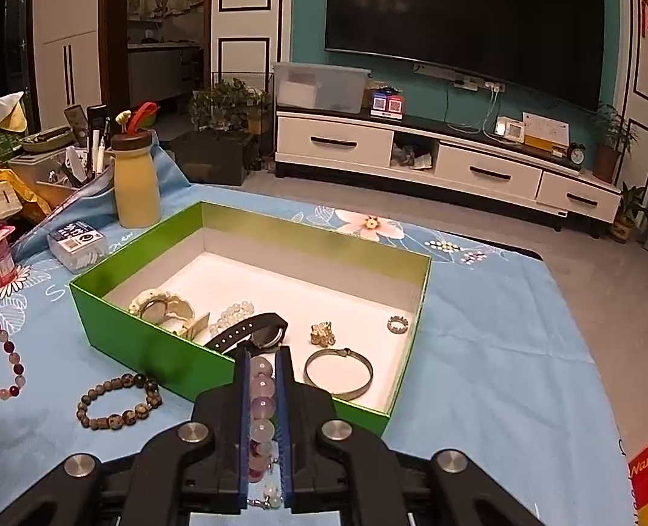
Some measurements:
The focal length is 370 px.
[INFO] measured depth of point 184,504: 61 mm
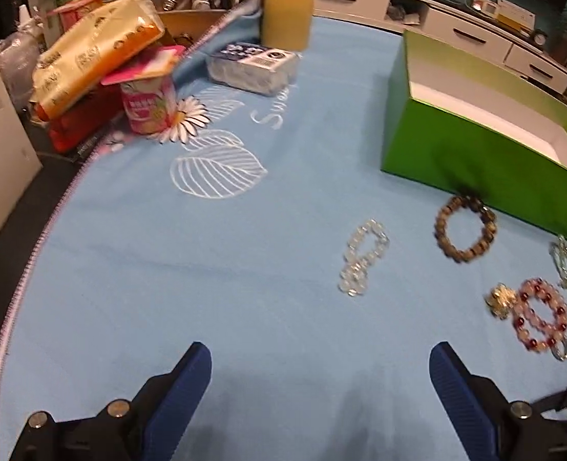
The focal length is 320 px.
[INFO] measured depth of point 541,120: 315 mm
